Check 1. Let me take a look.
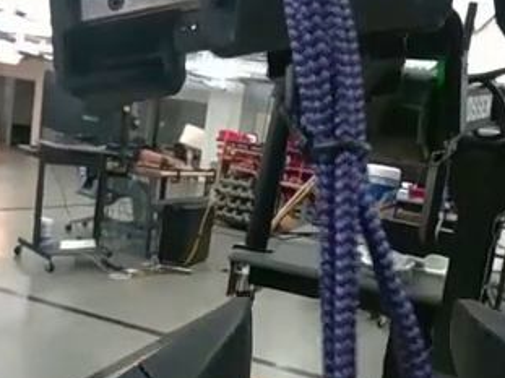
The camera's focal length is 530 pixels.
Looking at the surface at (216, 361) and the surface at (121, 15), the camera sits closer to the surface at (216, 361).
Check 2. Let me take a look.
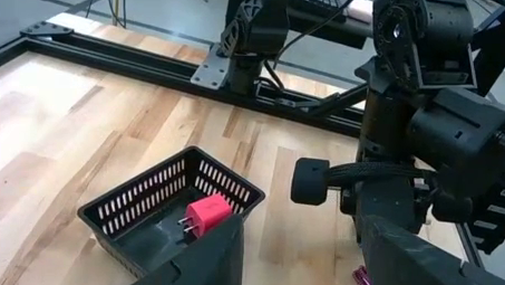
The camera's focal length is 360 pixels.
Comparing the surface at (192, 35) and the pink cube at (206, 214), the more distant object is the surface at (192, 35).
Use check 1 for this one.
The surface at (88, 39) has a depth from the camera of 0.2 m.
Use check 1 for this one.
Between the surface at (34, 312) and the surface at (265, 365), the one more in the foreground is the surface at (265, 365).
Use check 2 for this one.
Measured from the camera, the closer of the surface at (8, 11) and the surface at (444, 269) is the surface at (444, 269).
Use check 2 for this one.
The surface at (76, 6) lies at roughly 2.9 m from the camera.
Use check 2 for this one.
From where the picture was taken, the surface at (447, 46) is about 0.3 m away.
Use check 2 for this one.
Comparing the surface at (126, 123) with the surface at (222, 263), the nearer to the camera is the surface at (222, 263).
